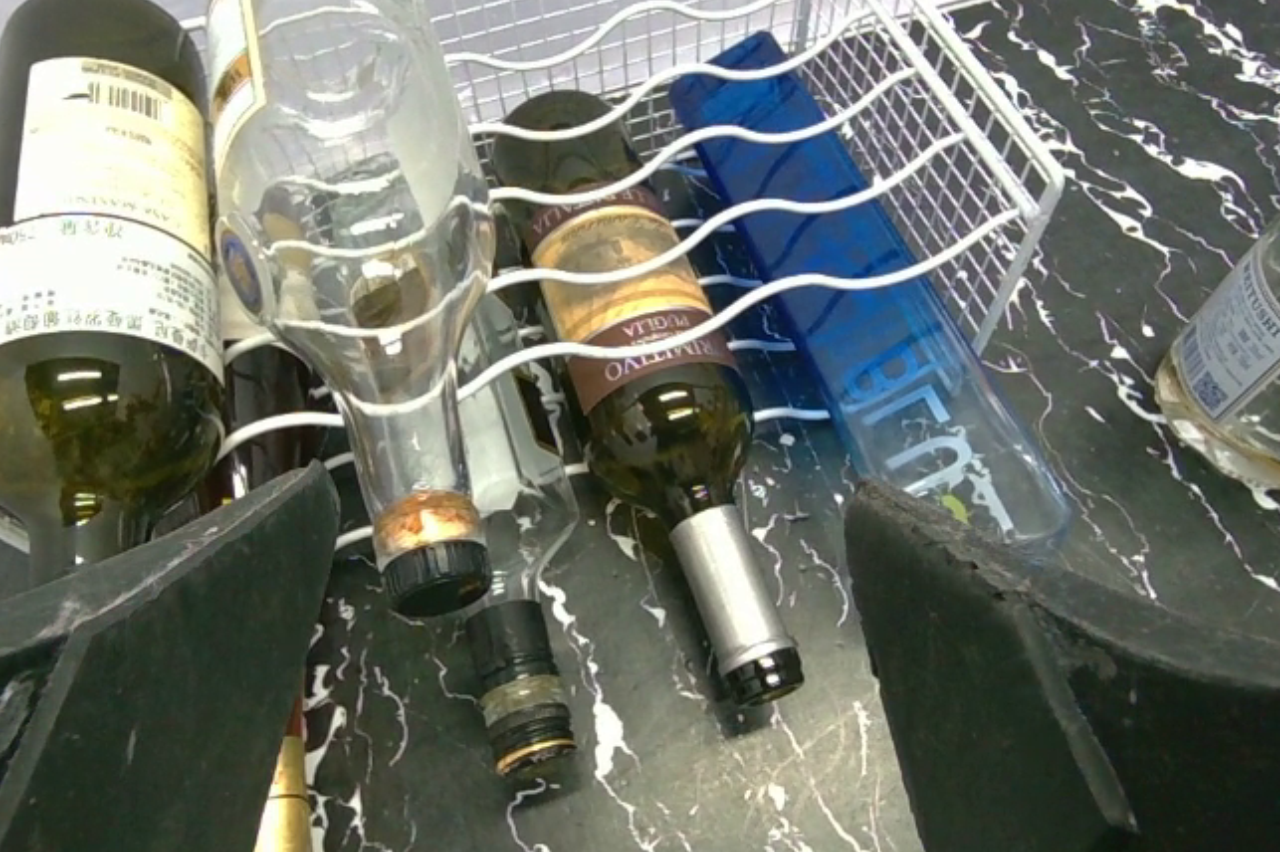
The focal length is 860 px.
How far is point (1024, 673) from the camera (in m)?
0.09
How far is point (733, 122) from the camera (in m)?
0.41
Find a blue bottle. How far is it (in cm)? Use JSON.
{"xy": [932, 432], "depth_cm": 33.1}
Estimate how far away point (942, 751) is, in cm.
10.8
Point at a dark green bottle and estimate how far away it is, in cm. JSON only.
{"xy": [82, 423], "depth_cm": 24.2}
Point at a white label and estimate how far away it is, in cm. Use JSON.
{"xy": [1237, 343], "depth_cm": 33.7}
